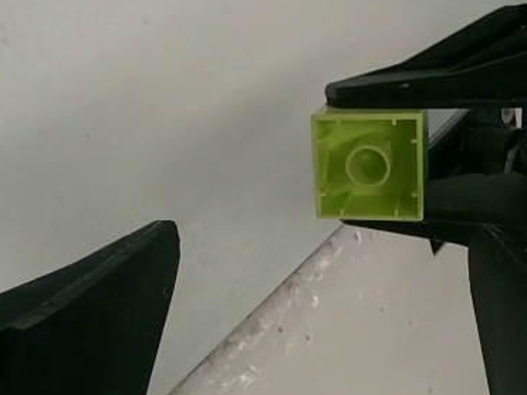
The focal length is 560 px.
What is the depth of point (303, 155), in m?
0.458
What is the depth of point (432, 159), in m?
0.564
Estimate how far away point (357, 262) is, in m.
0.528
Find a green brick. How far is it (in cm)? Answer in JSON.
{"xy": [368, 151], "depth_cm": 16.1}
